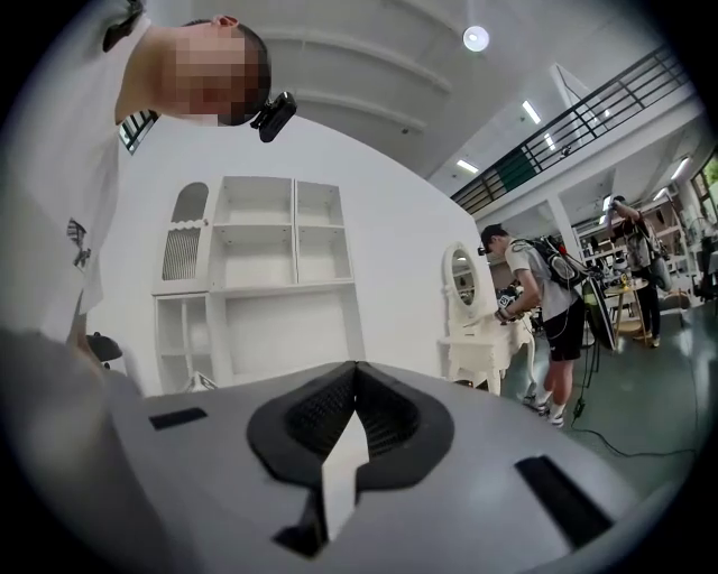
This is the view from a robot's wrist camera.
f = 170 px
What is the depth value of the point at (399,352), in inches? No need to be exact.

around 44 in

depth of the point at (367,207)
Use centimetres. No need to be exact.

around 130 cm

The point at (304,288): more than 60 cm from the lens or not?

yes

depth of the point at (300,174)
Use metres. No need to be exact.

around 1.14 m

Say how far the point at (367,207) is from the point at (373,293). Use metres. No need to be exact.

around 0.69 m

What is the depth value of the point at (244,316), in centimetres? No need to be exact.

around 83 cm

